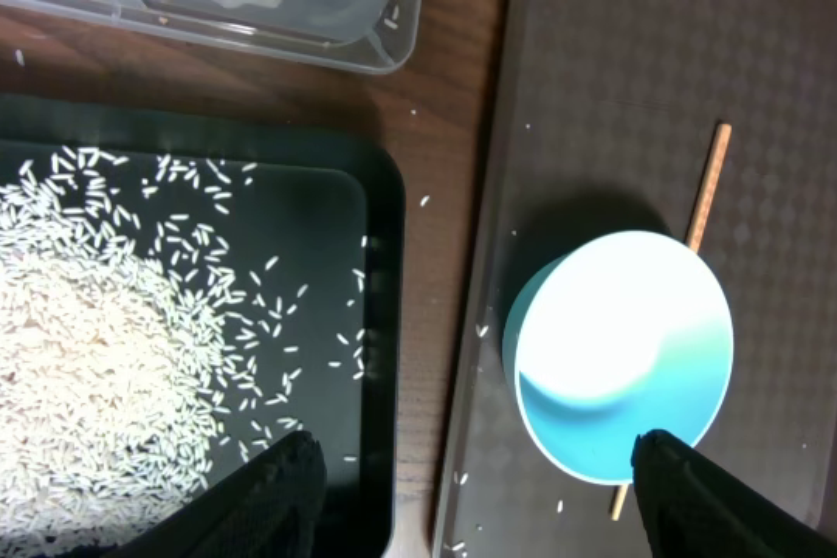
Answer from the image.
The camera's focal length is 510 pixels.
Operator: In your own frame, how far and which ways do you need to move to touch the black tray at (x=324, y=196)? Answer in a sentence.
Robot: The hand-frame displacement from the fingertips to the black tray at (x=324, y=196) is 2.7 in to the left, 0.2 in up and 6.0 in forward.
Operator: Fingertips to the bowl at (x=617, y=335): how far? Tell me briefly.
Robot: Measured from the fingertips, the bowl is 7.9 in away.
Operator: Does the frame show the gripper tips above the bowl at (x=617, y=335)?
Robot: No.
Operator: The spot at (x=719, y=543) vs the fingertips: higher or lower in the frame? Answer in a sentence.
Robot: The spot at (x=719, y=543) is lower in the frame.
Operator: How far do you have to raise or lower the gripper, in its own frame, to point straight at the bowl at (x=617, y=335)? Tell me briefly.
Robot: Move 3.1 in down.
